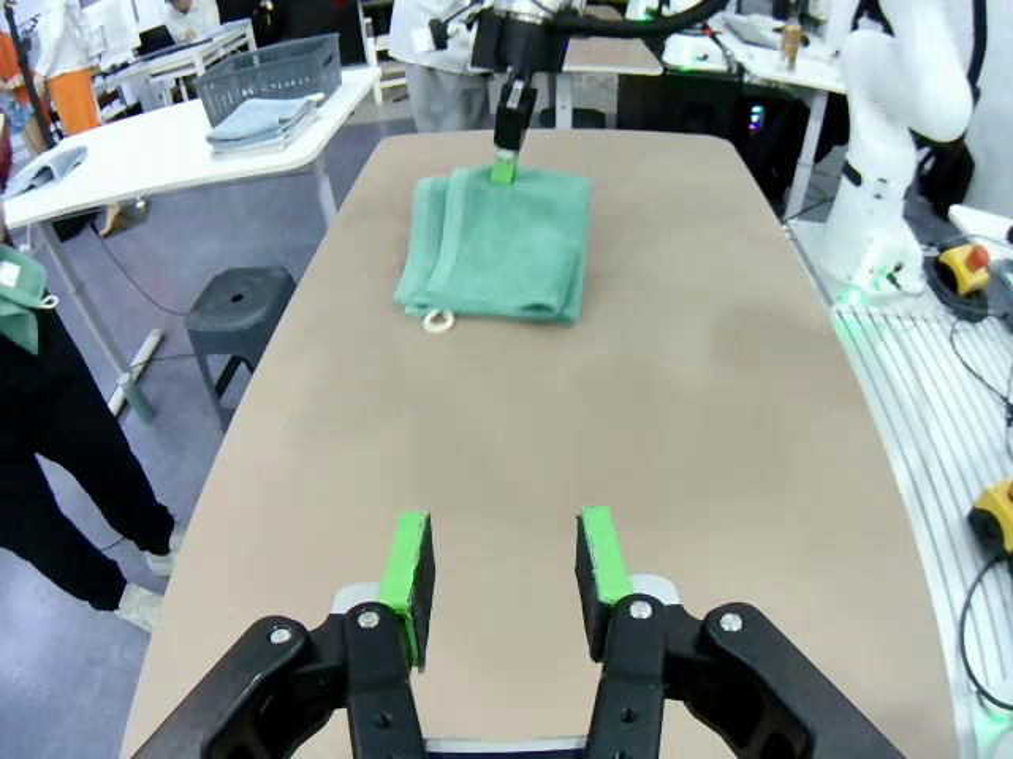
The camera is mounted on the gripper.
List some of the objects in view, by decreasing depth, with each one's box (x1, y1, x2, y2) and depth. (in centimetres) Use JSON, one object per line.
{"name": "white table", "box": [95, 19, 256, 106], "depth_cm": 279.1}
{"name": "white table", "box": [548, 6, 663, 130], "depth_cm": 158.9}
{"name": "white table", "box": [711, 21, 845, 218], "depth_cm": 156.5}
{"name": "gray plastic stool", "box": [185, 267, 296, 430], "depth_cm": 134.4}
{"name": "white table", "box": [5, 68, 380, 417], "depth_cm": 104.8}
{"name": "folded blue towel", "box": [3, 147, 87, 199], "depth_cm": 104.7}
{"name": "gray plastic basket", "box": [195, 33, 342, 126], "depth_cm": 103.5}
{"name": "folded blue towel", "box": [206, 98, 315, 145], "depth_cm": 93.5}
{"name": "green towel", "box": [396, 166, 589, 324], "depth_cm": 58.4}

